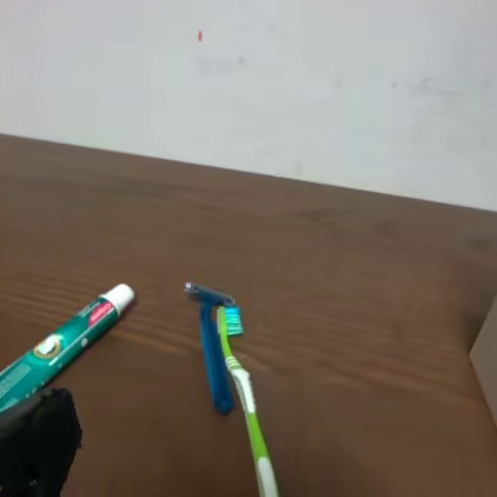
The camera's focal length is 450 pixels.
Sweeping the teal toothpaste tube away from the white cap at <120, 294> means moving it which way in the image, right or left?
left
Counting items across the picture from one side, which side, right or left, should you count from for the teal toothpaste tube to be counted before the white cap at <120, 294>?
left
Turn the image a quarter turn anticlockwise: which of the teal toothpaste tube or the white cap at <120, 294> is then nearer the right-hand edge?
the teal toothpaste tube
